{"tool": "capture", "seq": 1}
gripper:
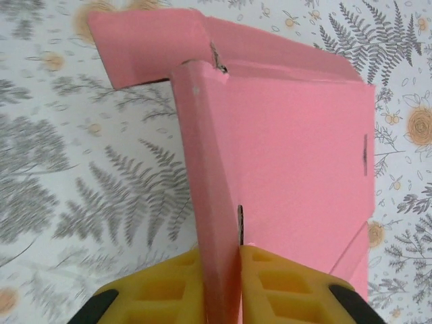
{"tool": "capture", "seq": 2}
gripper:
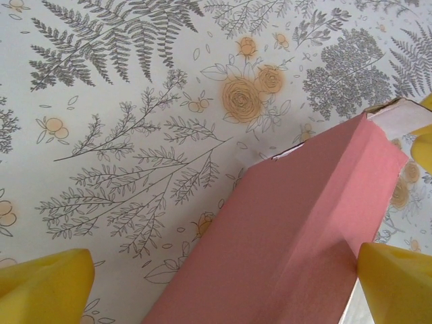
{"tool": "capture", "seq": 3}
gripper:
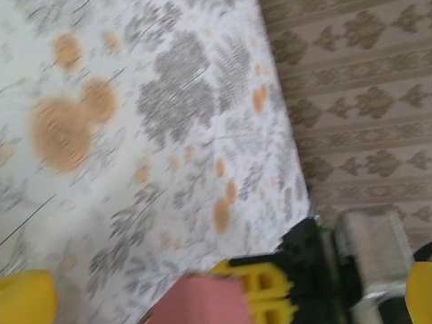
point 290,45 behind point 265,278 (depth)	46.1 centimeters
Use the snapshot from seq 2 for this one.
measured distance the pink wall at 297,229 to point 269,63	21.5 centimeters
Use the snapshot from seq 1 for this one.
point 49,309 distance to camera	22.6 centimeters
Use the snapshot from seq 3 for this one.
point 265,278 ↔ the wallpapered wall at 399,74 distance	56.7 centimeters
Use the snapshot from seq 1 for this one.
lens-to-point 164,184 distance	24.6 centimeters
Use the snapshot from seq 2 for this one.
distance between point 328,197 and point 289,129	17.6 centimeters
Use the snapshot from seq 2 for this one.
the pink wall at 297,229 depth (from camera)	9.1 centimeters
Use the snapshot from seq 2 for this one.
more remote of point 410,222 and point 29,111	point 410,222
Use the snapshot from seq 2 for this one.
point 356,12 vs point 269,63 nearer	point 269,63
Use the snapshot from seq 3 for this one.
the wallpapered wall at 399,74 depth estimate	62.6 centimeters
